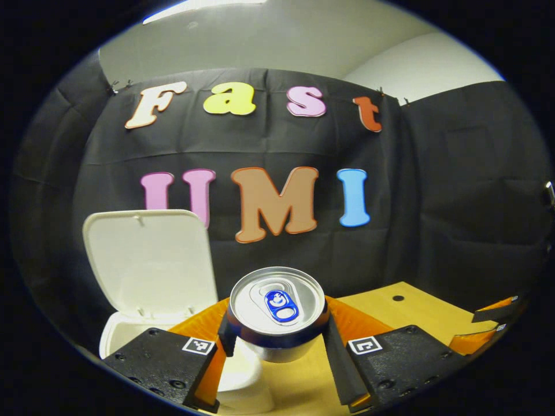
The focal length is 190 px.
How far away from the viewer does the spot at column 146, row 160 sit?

55.0 cm

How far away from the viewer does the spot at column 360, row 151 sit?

72.4 cm

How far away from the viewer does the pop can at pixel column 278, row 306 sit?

10.1 cm

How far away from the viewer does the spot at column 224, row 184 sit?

62.2 cm

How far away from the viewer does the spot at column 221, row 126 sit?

61.9 cm

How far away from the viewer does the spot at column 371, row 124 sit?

72.5 cm

